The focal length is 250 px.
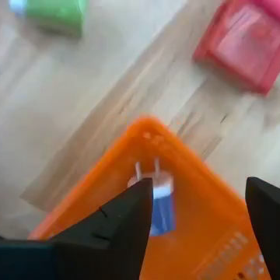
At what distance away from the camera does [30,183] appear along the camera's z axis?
0.179 m

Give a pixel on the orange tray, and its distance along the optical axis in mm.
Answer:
[105,187], 173 mm

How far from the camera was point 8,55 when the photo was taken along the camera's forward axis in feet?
0.528

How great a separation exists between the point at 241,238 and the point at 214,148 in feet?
0.252

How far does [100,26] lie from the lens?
6.47 inches

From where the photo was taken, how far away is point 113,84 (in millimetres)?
173

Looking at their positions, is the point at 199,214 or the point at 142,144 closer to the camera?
the point at 142,144

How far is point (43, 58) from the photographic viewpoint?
0.164m

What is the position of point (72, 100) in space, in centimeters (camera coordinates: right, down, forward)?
(-4.3, -2.6, 17.1)

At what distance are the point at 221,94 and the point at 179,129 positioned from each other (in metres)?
0.042

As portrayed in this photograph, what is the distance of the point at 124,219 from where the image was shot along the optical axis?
69mm

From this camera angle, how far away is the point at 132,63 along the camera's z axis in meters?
0.172

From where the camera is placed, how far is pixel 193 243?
0.199 meters

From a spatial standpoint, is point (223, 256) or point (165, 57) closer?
point (165, 57)

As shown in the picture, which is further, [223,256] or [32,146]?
[223,256]

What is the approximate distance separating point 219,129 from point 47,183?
13.0cm

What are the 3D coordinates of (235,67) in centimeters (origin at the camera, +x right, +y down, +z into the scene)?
(6.2, -4.8, 15.7)

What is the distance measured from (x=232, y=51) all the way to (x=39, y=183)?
153 mm
